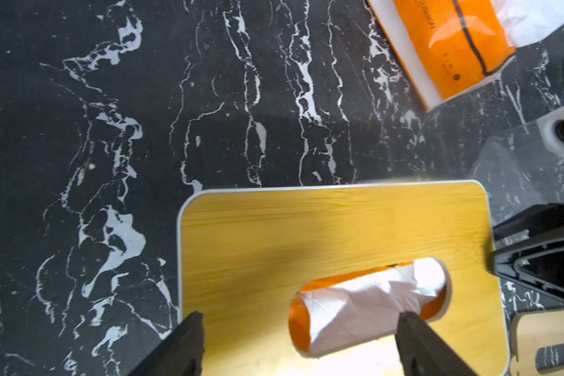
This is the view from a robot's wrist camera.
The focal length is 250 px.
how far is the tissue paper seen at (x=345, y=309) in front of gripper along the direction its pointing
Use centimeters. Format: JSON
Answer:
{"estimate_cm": 3.2}
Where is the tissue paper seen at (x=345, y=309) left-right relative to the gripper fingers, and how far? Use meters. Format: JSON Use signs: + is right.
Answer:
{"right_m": 0.023}
